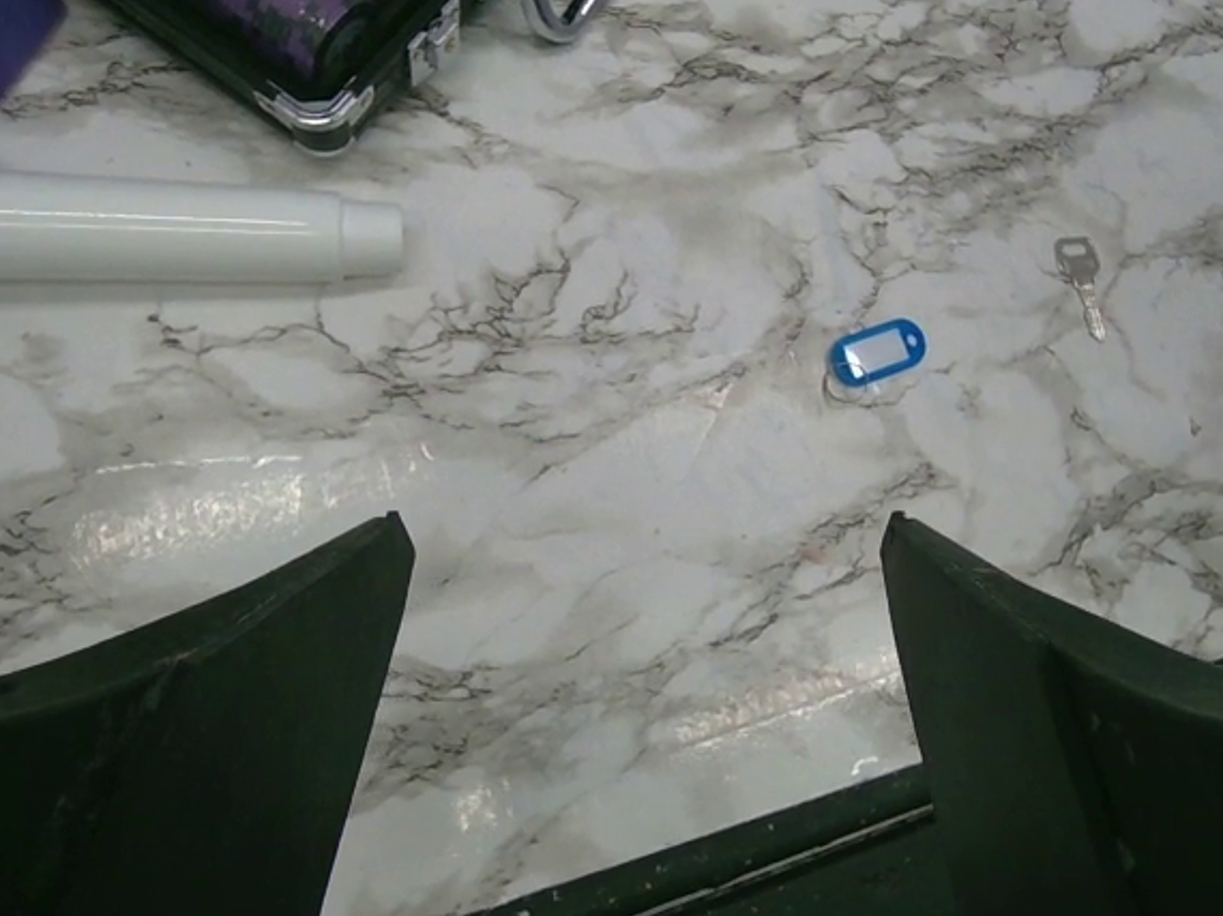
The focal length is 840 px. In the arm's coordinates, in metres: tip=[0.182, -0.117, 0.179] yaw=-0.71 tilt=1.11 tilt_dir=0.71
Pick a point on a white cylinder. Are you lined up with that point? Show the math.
White cylinder: pixel (56, 230)
Spot straight below the gripper: (527, 582)
Gap right in the picture ≈ -0.152 m
Gap up in the picture ≈ 0.104 m
Picture right, in the arm's axes = (cos(yaw), sin(yaw)) = (cos(-0.71), sin(-0.71)) = (0.758, -0.652)
Picture up, in the arm's axes = (-sin(yaw), cos(yaw)) = (0.652, 0.758)
Move = gap right × picture right + gap up × picture up = -0.152 × (0.758, -0.652) + 0.104 × (0.652, 0.758) = (-0.047, 0.178) m
New position = tip + move = (0.182, -0.117) + (-0.047, 0.178) = (0.135, 0.061) m
Length of the move = √((-0.047)² + 0.178²) = 0.184 m
Lined up (within 0.02 m)? 0.184 ≥ 0.02, so no
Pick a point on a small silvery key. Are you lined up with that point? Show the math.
Small silvery key: pixel (1076, 258)
Spot straight below the gripper: (527, 582)
Gap right in the picture ≈ 0.261 m
Gap up in the picture ≈ 0.161 m
Picture right, in the arm's axes = (cos(yaw), sin(yaw)) = (cos(-0.71), sin(-0.71)) = (0.758, -0.652)
Picture up, in the arm's axes = (-sin(yaw), cos(yaw)) = (0.652, 0.758)
Move = gap right × picture right + gap up × picture up = 0.261 × (0.758, -0.652) + 0.161 × (0.652, 0.758) = (0.303, -0.048) m
New position = tip + move = (0.182, -0.117) + (0.303, -0.048) = (0.485, -0.165) m
Length of the move = √(0.303² + (-0.048)²) = 0.307 m
Lined up (within 0.02 m)? 0.307 ≥ 0.02, so no
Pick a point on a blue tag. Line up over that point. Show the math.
Blue tag: pixel (872, 355)
Spot straight below the gripper: (527, 582)
Gap right in the picture ≈ 0.145 m
Gap up in the picture ≈ 0.100 m
Picture right, in the arm's axes = (cos(yaw), sin(yaw)) = (cos(-0.71), sin(-0.71)) = (0.758, -0.652)
Picture up, in the arm's axes = (-sin(yaw), cos(yaw)) = (0.652, 0.758)
Move = gap right × picture right + gap up × picture up = 0.145 × (0.758, -0.652) + 0.100 × (0.652, 0.758) = (0.175, -0.019) m
New position = tip + move = (0.182, -0.117) + (0.175, -0.019) = (0.357, -0.136) m
Length of the move = √(0.175² + (-0.019)²) = 0.176 m
Lined up to begin with (within 0.02 m)? 0.176 ≥ 0.02, so no
